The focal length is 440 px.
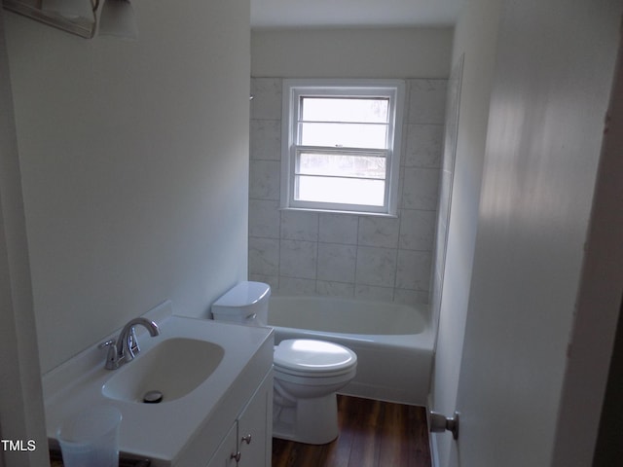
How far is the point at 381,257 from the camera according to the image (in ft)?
11.3

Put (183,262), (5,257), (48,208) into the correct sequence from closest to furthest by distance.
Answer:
1. (5,257)
2. (48,208)
3. (183,262)

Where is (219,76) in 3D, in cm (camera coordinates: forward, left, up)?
(198, 42, 71)

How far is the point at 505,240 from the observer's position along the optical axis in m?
0.72

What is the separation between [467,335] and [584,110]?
27.3 inches

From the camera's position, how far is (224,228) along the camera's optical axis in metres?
2.14

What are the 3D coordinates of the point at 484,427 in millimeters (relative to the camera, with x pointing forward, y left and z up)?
(759, -301, -339)

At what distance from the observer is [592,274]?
404 millimetres

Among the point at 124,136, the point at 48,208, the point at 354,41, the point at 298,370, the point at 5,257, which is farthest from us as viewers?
the point at 354,41

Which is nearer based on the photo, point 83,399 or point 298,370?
point 83,399

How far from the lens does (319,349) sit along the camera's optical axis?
2.46 metres

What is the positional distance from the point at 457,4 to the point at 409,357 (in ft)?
7.07

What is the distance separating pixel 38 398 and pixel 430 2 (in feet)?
9.00

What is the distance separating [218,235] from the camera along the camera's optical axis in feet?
6.84

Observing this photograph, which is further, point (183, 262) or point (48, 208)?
point (183, 262)

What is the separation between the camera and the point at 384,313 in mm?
3443

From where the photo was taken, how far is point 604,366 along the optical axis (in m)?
0.41

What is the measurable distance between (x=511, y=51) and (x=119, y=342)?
4.26 ft

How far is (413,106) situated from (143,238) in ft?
7.61

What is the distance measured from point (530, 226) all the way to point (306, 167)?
120 inches

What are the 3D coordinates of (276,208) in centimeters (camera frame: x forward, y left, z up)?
(356, 28, 20)

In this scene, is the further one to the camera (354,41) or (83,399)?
(354,41)

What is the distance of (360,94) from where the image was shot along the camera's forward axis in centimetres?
333
